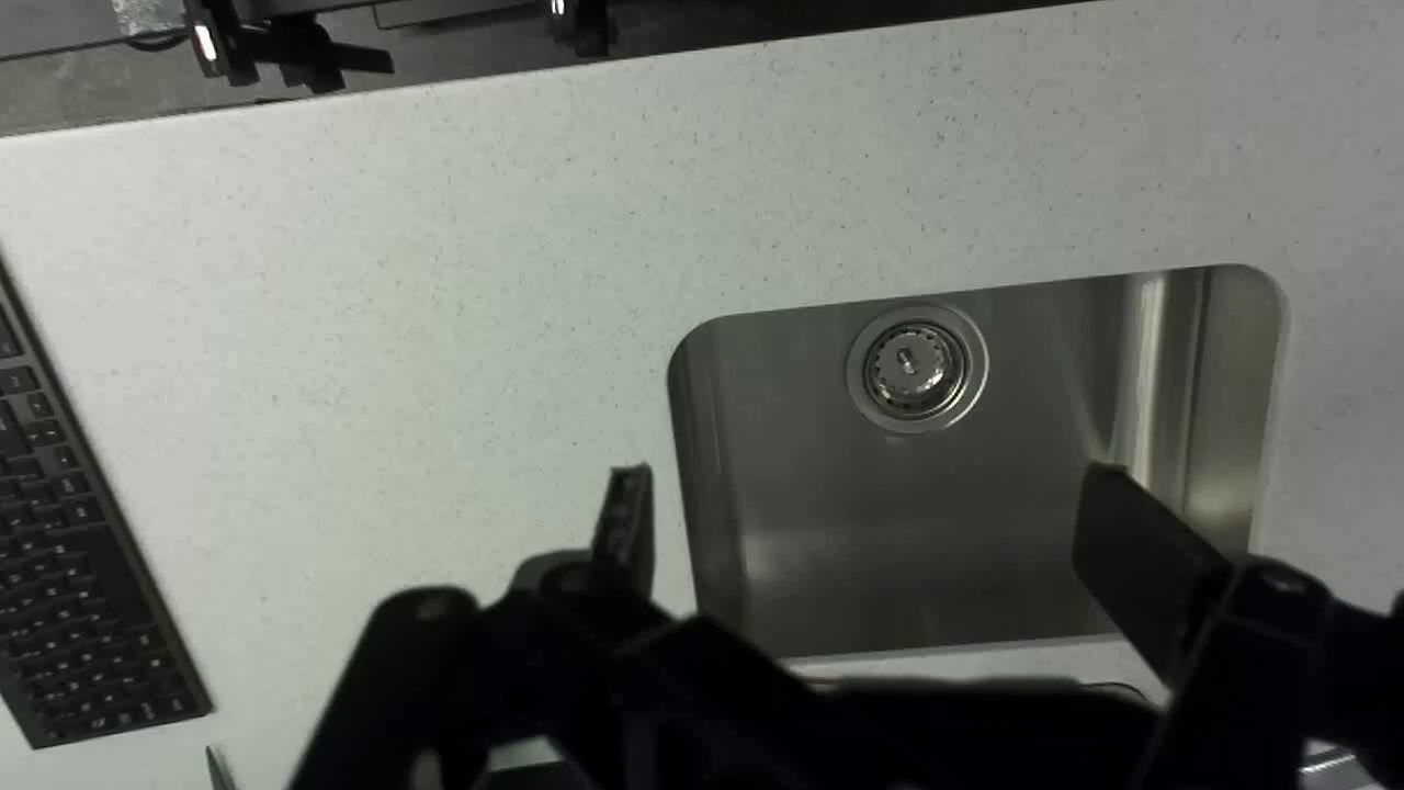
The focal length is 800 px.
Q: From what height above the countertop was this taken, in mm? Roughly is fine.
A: around 478 mm
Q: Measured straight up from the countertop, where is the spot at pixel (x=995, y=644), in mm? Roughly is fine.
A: around 0 mm
